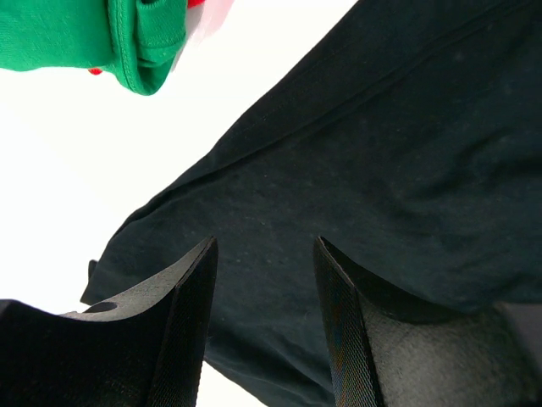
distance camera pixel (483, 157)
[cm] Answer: The depth is 17.4 centimeters.
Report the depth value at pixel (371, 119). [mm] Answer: It's about 173 millimeters away.
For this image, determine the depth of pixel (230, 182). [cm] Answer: The depth is 20.5 centimeters.
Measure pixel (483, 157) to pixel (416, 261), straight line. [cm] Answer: About 7.6 centimeters.
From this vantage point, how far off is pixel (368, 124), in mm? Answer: Its depth is about 175 millimeters.
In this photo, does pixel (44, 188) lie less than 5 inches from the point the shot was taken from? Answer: no
